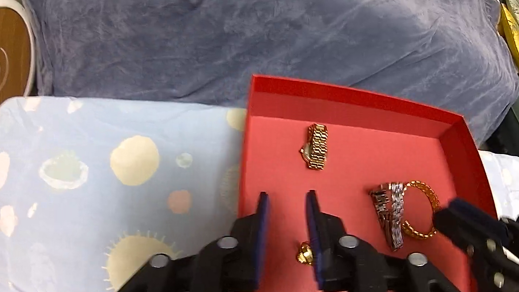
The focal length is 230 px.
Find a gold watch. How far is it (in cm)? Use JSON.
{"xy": [317, 147], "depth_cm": 18.4}
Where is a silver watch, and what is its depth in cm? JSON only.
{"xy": [390, 214], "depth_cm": 16.4}
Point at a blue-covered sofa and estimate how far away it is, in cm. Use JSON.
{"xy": [286, 6], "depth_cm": 49.9}
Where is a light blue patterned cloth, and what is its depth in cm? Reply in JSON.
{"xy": [103, 176], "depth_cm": 14.0}
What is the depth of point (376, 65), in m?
0.604
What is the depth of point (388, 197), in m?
0.174
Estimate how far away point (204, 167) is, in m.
0.168
